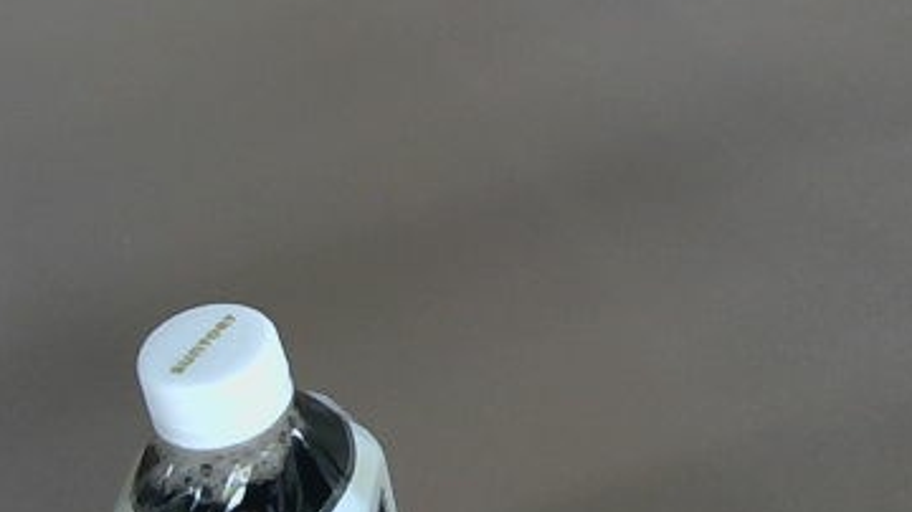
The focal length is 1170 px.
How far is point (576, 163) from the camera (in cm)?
70.2
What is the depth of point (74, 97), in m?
0.920
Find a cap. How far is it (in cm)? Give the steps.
Location: (216, 384)
Edges: (145, 396), (284, 356)
Size in pixels = √((284 − 145)² + (396 − 356)²) = 145 px
Actual size ≈ 2.9 cm
Depth = focal length × actual size ÷ size in pixels = 1170 × 2.9 ÷ 145 = 23.4 cm
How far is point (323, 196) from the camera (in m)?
0.723
